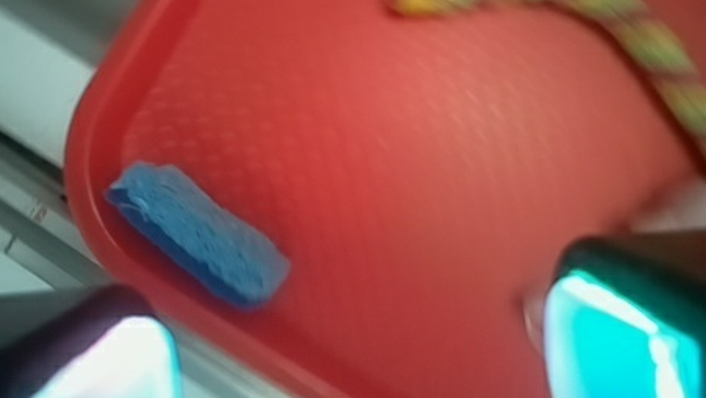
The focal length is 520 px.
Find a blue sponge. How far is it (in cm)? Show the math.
Location: (238, 264)
Endpoints: (124, 172), (273, 292)
Size in pixels = √((273 - 124)² + (292 - 172)²) = 191 px
Physical size ≈ 6.6 cm
Depth = focal length × physical size / size in pixels = 520 × 6.6 / 191 = 18.0 cm
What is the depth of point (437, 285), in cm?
20.6
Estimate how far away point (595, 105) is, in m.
0.211
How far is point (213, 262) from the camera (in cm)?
17.8
